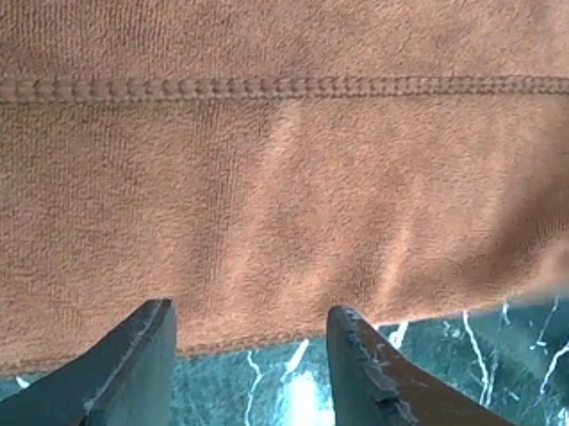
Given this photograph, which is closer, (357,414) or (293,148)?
(357,414)

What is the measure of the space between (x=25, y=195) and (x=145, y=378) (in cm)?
9.4

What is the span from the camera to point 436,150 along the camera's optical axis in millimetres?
240

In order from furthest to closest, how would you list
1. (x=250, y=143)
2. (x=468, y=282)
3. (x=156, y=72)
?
(x=468, y=282)
(x=250, y=143)
(x=156, y=72)

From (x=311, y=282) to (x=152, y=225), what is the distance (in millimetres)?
61

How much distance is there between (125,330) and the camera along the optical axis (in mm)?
121

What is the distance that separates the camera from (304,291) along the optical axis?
0.770 ft

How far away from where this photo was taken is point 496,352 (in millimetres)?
304

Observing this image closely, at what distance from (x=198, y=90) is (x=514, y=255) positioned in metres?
0.15

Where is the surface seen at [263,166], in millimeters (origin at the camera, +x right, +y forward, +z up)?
(-7, 209, 14)

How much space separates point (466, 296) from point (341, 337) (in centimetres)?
15.8

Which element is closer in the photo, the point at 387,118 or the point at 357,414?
the point at 357,414

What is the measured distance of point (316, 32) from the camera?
0.664 feet

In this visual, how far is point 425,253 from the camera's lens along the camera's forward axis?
0.26 meters

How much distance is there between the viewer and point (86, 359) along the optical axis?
10.5cm

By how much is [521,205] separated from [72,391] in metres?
0.21

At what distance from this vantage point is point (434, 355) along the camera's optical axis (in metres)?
0.28

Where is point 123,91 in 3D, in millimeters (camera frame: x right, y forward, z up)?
(-42, 181, 32)

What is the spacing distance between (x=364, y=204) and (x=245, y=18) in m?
0.07

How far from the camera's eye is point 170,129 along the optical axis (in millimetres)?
194

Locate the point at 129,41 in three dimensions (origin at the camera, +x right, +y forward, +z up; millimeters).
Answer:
(-40, 180, 44)

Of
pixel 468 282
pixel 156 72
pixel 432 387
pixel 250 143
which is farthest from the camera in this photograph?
pixel 468 282

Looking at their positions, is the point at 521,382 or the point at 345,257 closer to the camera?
the point at 345,257
